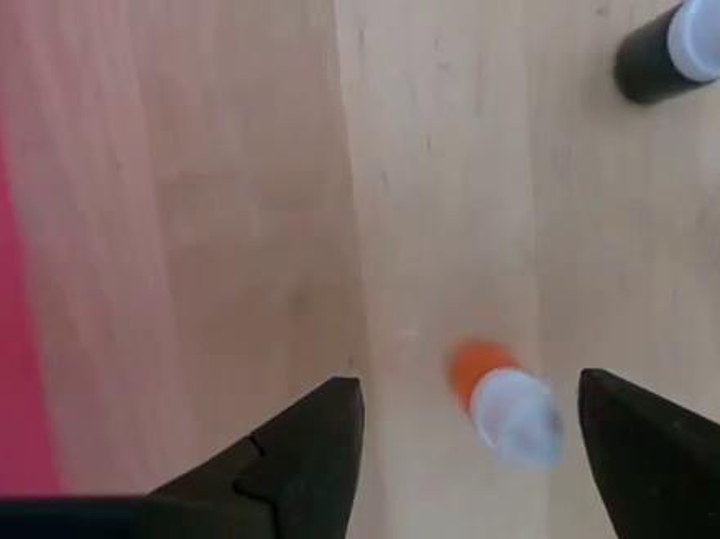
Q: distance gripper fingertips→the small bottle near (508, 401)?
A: 10 millimeters.
